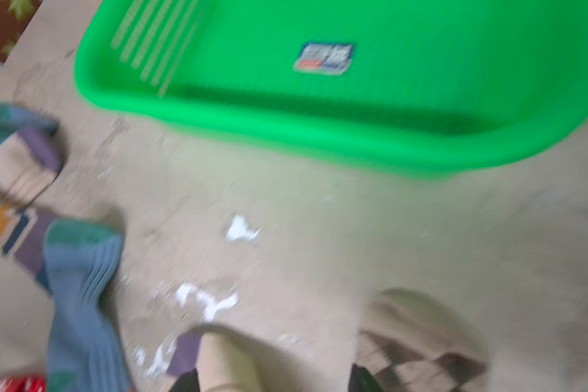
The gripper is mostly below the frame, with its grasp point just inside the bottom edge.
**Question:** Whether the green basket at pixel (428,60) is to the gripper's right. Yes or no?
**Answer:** yes

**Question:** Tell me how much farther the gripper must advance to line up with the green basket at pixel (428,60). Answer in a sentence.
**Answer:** Projected onto the approach axis, the distance from the fingertips to the green basket at pixel (428,60) comes to 0.236 meters.

